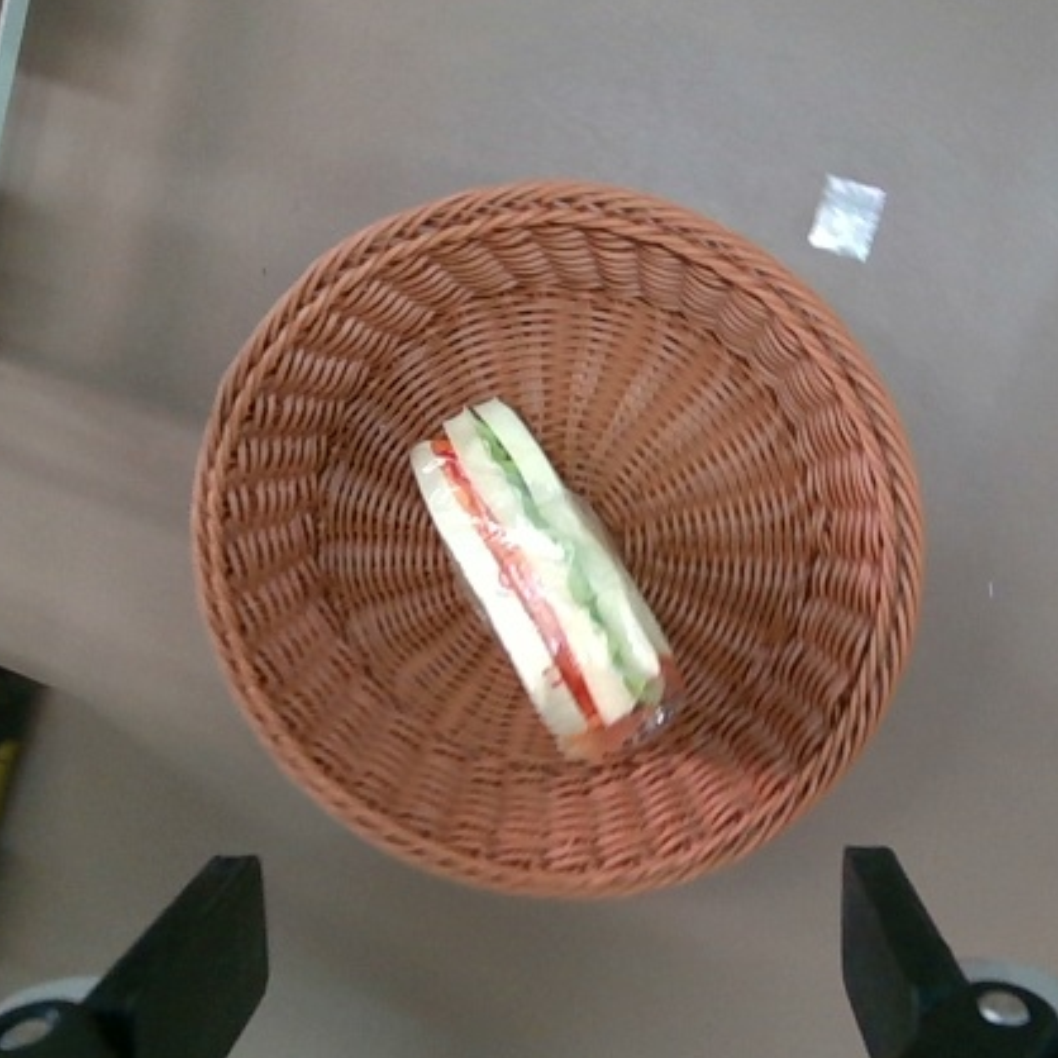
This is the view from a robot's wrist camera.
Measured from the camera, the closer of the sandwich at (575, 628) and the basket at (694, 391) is the sandwich.
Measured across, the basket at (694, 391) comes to 11.4 inches.
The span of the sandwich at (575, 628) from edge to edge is 2.0 inches.
